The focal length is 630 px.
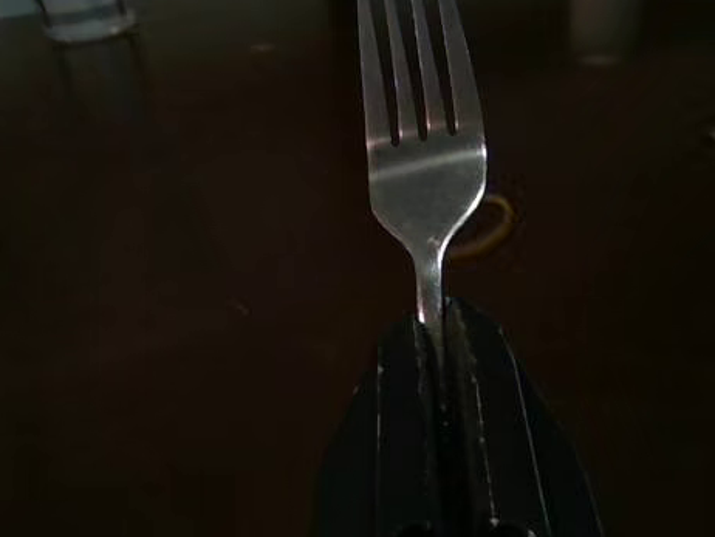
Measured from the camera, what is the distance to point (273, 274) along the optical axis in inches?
8.82

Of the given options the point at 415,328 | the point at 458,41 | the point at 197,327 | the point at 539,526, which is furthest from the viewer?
the point at 197,327

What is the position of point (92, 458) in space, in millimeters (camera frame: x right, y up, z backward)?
(-69, -50, -171)

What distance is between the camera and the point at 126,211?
0.270 metres

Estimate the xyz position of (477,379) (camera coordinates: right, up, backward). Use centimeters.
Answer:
(1.5, -1.4, -8.2)

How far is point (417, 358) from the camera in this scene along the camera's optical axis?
0.291 feet

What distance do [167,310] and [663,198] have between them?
0.186 m

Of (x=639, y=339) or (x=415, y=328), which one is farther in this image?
(x=639, y=339)

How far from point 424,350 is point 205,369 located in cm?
11.6

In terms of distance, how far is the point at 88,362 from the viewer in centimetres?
19.9

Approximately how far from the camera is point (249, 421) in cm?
17.3

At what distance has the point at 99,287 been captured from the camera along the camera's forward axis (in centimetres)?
22.9

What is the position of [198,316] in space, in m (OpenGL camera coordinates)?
(-0.052, -0.016, -0.210)

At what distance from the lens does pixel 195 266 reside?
232mm

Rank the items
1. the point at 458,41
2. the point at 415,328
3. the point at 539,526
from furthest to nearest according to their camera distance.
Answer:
the point at 458,41, the point at 415,328, the point at 539,526

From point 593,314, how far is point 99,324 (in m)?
0.158

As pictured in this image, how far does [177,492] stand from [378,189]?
0.307ft

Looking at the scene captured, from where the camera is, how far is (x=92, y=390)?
7.47 inches

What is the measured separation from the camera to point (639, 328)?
18.4cm

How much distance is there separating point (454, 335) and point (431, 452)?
2.2 cm

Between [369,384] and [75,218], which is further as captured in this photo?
[75,218]

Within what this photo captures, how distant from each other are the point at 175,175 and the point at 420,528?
25.0cm

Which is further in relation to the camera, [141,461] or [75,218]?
[75,218]
